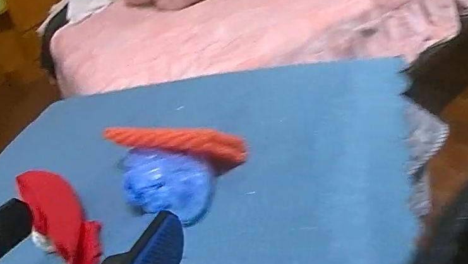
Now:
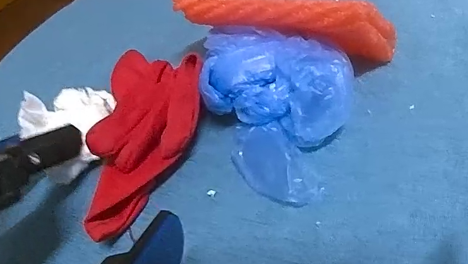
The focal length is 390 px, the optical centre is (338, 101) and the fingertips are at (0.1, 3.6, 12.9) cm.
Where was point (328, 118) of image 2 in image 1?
[193, 205]
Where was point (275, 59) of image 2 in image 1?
[162, 171]
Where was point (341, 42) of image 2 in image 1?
[205, 155]
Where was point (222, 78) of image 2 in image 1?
[134, 184]
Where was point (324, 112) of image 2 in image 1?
[190, 201]
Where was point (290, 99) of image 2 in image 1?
[170, 195]
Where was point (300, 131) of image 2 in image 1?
[178, 214]
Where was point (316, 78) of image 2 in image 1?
[184, 182]
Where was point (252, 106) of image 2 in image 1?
[150, 201]
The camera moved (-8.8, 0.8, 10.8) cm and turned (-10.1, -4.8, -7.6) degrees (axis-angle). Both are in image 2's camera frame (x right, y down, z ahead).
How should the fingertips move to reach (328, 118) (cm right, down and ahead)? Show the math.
In image 1: (193, 205)
Lens distortion: too large to triangulate
Estimated depth ~ 18.3 cm
Right of the camera = (x - centre x) * depth / focal length = (328 - 338) * 18.3 / 390 = -0.5 cm
Down from the camera = (y - centre y) * depth / focal length = (118 - 101) * 18.3 / 390 = 0.8 cm
From the fingertips = (right, down, depth) - fingertips = (-0.5, 0.8, 18.3) - (0.1, 3.6, 12.9) = (-0.6, -2.8, 5.4) cm
Between the fingers? no
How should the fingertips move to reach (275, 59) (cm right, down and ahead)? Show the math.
In image 1: (162, 171)
Lens distortion: too large to triangulate
Estimated depth ~ 19.5 cm
Right of the camera = (x - centre x) * depth / focal length = (275 - 338) * 19.5 / 390 = -3.1 cm
Down from the camera = (y - centre y) * depth / focal length = (59 - 101) * 19.5 / 390 = -2.1 cm
From the fingertips = (right, down, depth) - fingertips = (-3.1, -2.1, 19.5) - (0.1, 3.6, 12.9) = (-3.2, -5.7, 6.6) cm
Between the fingers? no
